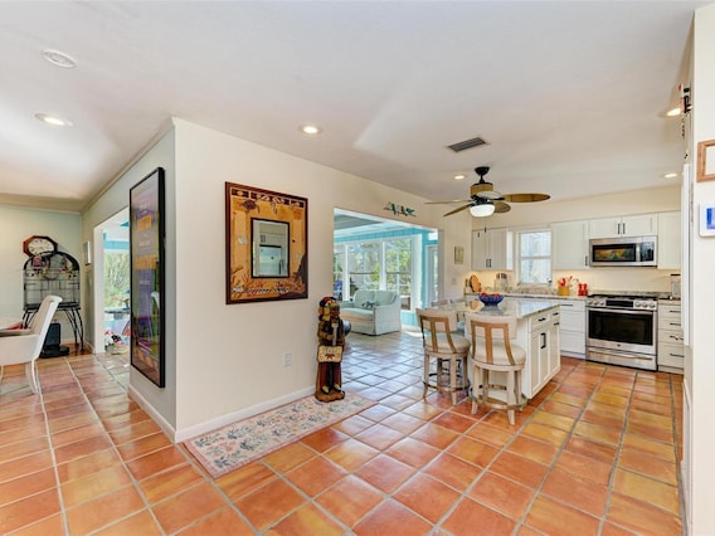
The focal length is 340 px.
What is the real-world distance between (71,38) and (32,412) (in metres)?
3.30

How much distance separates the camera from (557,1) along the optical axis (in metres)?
1.39

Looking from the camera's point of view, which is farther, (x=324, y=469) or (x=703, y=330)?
(x=324, y=469)

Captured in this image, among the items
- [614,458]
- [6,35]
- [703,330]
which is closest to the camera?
[703,330]

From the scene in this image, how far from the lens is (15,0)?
146 centimetres

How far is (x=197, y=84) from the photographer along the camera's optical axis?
2.10 meters

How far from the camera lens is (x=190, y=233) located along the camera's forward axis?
8.83 ft

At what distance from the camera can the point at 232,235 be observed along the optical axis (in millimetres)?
2889

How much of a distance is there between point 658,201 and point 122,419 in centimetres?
684

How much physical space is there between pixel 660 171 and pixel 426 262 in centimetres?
426

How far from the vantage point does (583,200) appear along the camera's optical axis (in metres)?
5.17

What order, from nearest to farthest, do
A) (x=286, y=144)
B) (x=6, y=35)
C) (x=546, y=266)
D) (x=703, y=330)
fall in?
(x=703, y=330), (x=6, y=35), (x=286, y=144), (x=546, y=266)

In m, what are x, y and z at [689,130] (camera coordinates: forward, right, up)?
(1.69, 1.75, 0.72)

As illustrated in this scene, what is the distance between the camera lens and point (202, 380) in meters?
2.74

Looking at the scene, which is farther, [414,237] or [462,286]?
[414,237]

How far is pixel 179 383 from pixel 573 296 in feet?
17.9

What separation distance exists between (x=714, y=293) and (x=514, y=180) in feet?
10.3

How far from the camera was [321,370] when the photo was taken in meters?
3.35

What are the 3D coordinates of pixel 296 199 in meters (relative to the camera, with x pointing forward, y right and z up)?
(3.35, -0.59, 0.68)

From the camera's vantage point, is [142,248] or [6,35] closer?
[6,35]

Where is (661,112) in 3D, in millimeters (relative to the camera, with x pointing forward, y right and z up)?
(2353, 2219, 1132)

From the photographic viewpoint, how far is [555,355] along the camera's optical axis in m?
3.75

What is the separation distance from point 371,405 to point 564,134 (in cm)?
295
